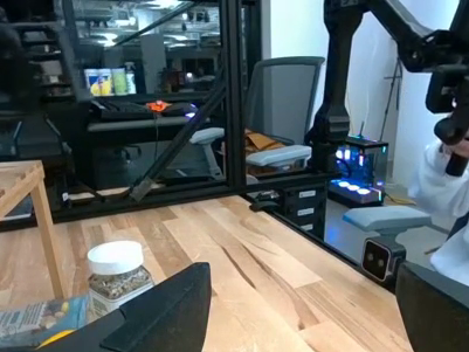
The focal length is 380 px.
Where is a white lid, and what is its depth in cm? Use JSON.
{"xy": [115, 257], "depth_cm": 31.7}
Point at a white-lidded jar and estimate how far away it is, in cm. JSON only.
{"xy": [121, 280], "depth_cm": 31.6}
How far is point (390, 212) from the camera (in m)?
0.729
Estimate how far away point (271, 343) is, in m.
0.374
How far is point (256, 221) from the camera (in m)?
0.672
